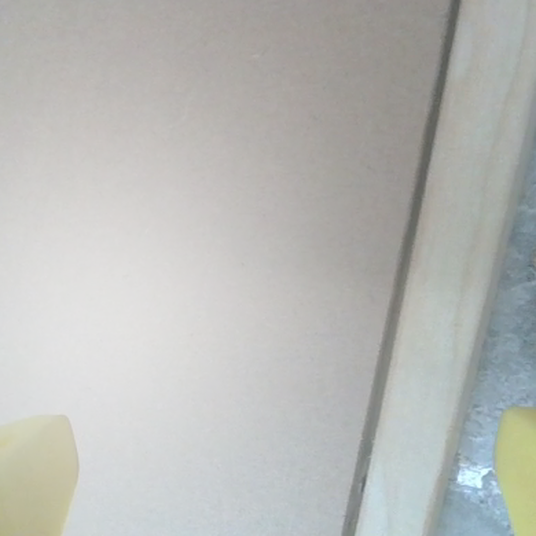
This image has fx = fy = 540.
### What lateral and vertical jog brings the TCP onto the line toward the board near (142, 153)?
left: 40mm / up: 27mm

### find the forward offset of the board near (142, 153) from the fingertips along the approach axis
about 81mm

